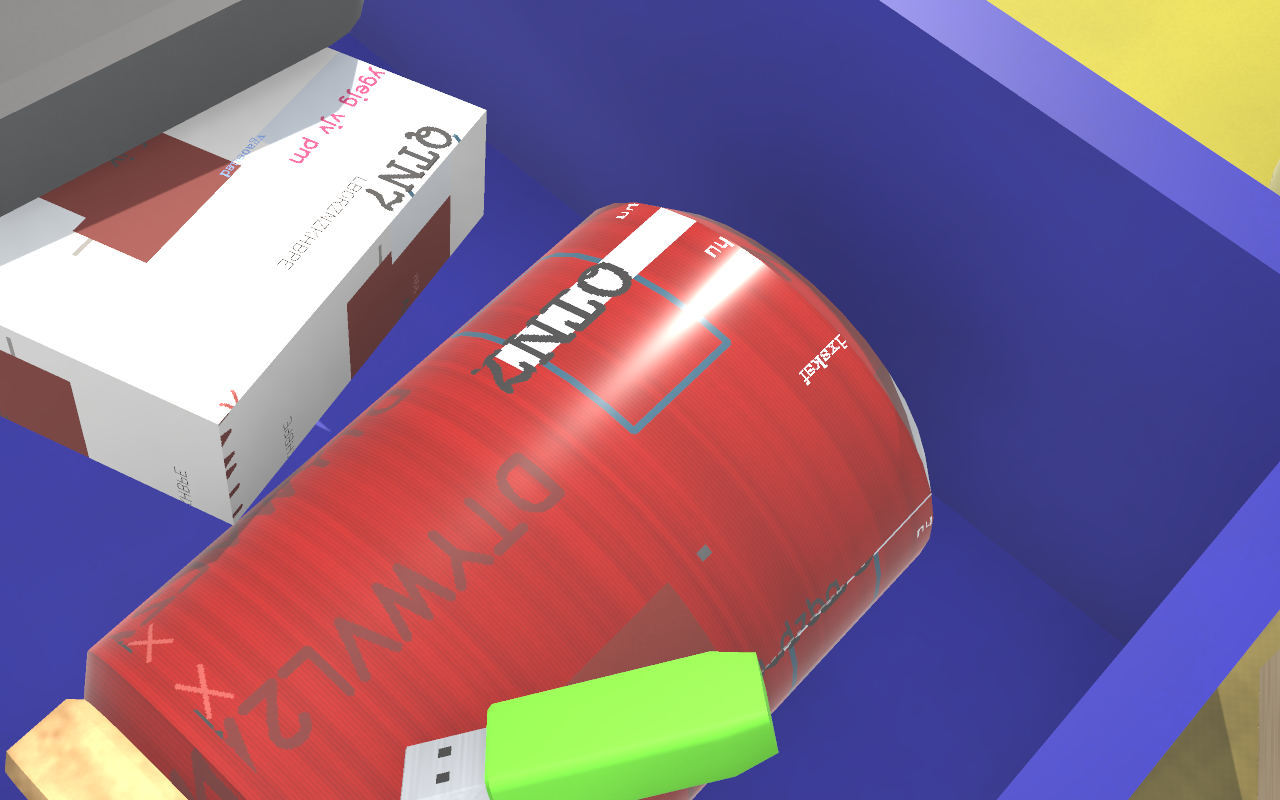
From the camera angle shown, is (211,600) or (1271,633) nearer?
(211,600)

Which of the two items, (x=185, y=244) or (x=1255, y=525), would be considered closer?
(x=1255, y=525)

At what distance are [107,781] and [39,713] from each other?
93 mm

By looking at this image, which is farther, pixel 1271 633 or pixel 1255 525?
pixel 1271 633

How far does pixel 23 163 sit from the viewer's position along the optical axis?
265 mm

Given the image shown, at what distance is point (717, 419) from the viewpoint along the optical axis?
0.258 meters

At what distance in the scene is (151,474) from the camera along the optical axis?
26.9 cm

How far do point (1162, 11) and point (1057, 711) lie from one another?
0.181m

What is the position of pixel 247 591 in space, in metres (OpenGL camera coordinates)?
(-0.056, -0.027, -0.246)

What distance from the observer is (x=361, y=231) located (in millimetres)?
275

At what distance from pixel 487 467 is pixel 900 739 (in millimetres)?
111

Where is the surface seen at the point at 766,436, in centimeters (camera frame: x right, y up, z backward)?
(1.9, -0.6, -26.0)

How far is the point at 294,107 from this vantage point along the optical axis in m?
0.293

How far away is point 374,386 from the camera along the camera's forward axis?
0.353 meters

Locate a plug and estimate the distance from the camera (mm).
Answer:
[607,737], 219 mm

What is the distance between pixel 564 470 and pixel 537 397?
13 millimetres

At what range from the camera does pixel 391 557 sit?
24.5 centimetres

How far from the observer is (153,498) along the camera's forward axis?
1.114 ft
